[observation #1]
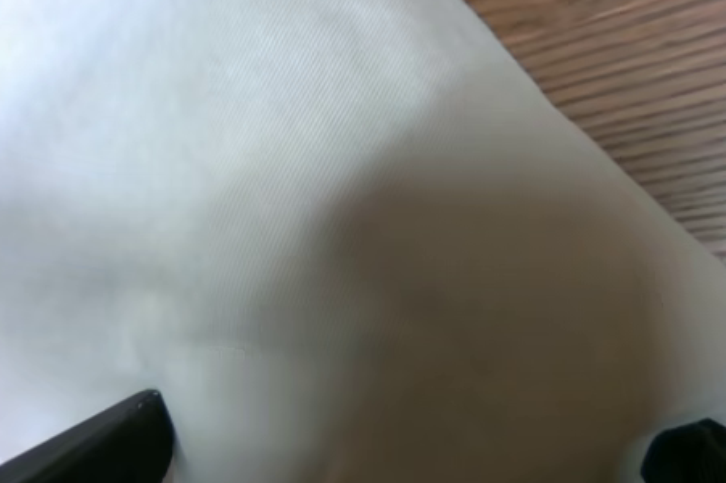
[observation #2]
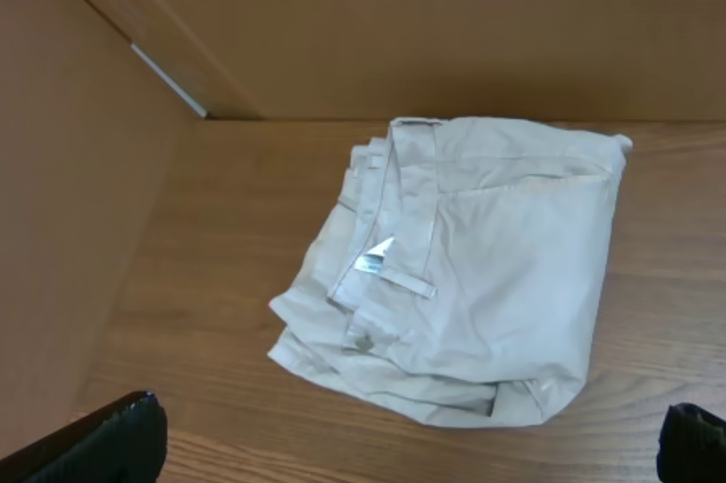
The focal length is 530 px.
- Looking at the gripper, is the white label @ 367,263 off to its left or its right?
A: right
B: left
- B
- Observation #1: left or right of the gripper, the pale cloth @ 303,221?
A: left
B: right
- A
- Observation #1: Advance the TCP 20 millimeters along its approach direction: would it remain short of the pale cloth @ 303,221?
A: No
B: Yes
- B
